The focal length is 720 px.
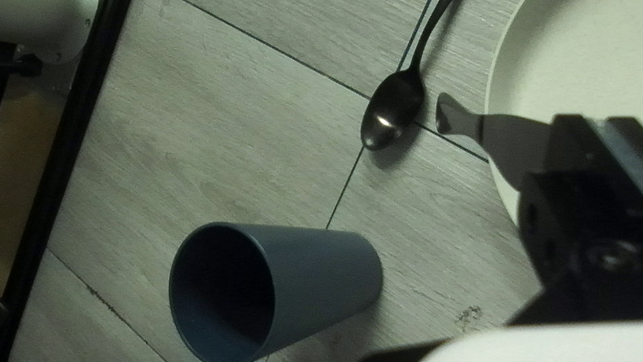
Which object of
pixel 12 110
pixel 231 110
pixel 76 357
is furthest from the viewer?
pixel 12 110

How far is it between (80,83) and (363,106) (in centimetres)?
33.0

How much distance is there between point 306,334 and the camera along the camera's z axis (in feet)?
1.552

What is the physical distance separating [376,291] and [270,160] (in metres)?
0.146

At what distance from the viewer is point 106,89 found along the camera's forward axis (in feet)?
2.393

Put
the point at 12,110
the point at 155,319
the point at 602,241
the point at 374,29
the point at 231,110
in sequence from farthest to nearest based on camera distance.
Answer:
1. the point at 12,110
2. the point at 155,319
3. the point at 231,110
4. the point at 374,29
5. the point at 602,241

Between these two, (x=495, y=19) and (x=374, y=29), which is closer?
(x=495, y=19)

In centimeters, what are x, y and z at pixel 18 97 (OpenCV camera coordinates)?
(-34.6, -9.5, 81.1)

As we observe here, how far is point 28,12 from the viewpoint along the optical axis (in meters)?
0.680

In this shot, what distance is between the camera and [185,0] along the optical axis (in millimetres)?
666

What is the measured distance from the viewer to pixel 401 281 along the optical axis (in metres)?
0.541

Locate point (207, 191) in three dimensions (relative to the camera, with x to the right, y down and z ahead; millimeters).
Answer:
(-104, 9, 650)

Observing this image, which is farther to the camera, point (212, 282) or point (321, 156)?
point (321, 156)

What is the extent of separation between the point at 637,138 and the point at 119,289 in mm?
643

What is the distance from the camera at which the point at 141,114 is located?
70.0 centimetres

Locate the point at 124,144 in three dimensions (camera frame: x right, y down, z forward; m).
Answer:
(-0.197, -0.037, 0.713)

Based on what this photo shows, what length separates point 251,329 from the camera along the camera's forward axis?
510 millimetres

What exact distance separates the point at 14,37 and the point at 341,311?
429 millimetres

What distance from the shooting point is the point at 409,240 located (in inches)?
21.13

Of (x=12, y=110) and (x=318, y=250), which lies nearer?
(x=318, y=250)

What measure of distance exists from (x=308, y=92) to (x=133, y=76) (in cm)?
21.3

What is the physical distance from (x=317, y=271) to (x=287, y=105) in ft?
0.585

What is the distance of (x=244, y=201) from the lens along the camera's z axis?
2.055 feet
